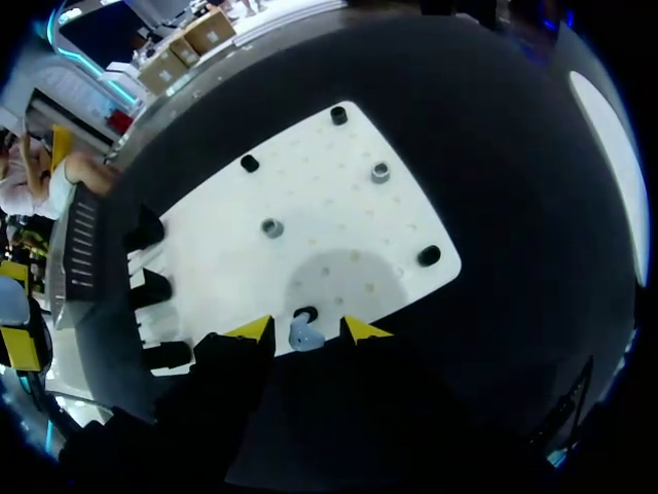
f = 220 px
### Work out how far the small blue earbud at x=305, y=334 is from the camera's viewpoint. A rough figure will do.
About 97 mm.

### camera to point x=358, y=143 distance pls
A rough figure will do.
About 143 mm from the camera.

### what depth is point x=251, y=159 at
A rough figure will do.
Roughly 155 mm.

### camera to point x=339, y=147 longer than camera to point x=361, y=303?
yes

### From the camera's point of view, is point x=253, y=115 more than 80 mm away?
yes

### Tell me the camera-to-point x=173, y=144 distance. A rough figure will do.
About 223 mm from the camera.

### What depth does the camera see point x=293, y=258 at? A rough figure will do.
137 mm or so.

